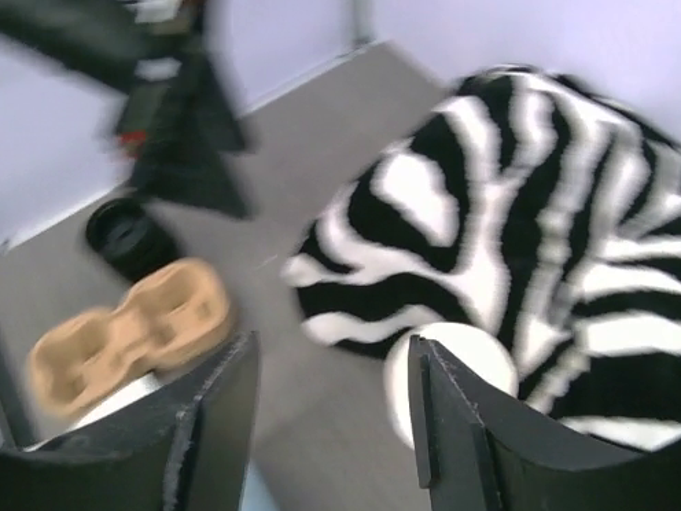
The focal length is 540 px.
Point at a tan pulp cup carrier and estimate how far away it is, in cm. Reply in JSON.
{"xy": [173, 316], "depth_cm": 61.7}
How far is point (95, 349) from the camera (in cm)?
59.7
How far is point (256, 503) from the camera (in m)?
0.538
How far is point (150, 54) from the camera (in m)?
0.296
